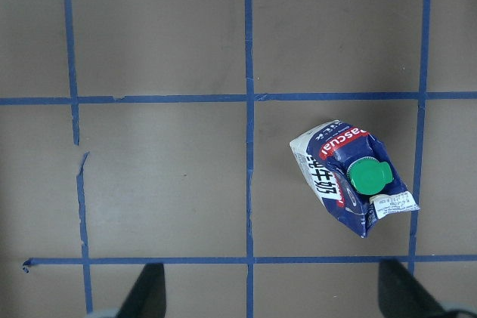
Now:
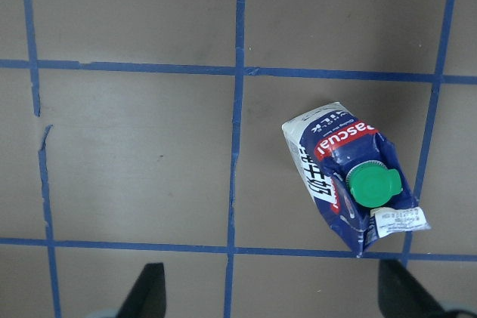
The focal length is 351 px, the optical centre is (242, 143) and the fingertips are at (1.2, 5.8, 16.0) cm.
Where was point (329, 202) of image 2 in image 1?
[335, 199]
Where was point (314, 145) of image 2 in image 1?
[319, 149]
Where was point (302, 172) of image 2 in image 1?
[310, 178]
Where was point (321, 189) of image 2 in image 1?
[328, 189]
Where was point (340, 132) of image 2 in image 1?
[339, 136]
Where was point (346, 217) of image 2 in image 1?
[350, 207]
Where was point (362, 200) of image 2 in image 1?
[361, 189]
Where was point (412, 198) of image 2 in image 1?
[402, 184]
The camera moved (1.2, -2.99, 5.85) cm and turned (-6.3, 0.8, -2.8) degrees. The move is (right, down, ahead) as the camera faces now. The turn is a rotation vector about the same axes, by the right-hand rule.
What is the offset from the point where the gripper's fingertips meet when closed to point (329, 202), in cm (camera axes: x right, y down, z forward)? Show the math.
In image 1: (335, 199)
Lens distortion: small
Corrected for the turn = (335, 199) rotated by (6.3, -0.8, 2.8) degrees = (327, 164)
Disparity in y = 164 − 202 = -38 px
Pixels from centre = 164 − 143 = 21 px
Depth = (focal length × move down − pixels from centre × move ahead) ÷ disparity = (351 × (-2.99) − 21 × 5.85) ÷ (-38) = (-1049.49 − 122.85) ÷ (-38) = -1172.34 ÷ (-38) = 30.9 cm
Right of the camera = (x − centre x) × depth ÷ focal length = (329 − 242) × 30.9 ÷ 351 = 7.7 cm
Down from the camera = (y − centre y) × depth ÷ focal length = (202 − 143) × 30.9 ÷ 351 = 5.2 cm
Offset = (right, down, depth) − fingertips = (7.7, 5.2, 30.9) − (1.2, 5.8, 16.0) = (6.5, -0.6, 14.9) cm
Between the fingers? no
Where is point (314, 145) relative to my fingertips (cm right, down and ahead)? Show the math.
In image 1: (319, 149)
Lens distortion: small
Corrected for the turn = (319, 149) rotated by (6.3, -0.8, 2.8) degrees = (315, 114)
Disparity in y = 114 − 145 = -31 px
Pixels from centre = 114 − 143 = -29 px
Depth = (focal length × move down − pixels from centre × move ahead) ÷ disparity = (351 × (-2.99) − (-29) × 5.85) ÷ (-31) = (-1049.49 − (-169.65)) ÷ (-31) = -879.84 ÷ (-31) = 28.4 cm
Right of the camera = (x − centre x) × depth ÷ focal length = (314 − 242) × 28.4 ÷ 351 = 5.8 cm
Down from the camera = (y − centre y) × depth ÷ focal length = (145 − 143) × 28.4 ÷ 351 = 0.2 cm
Offset = (right, down, depth) − fingertips = (5.8, 0.2, 28.4) − (1.2, 5.8, 16.0) = (4.6, -5.6, 12.4) cm
Between the fingers? no
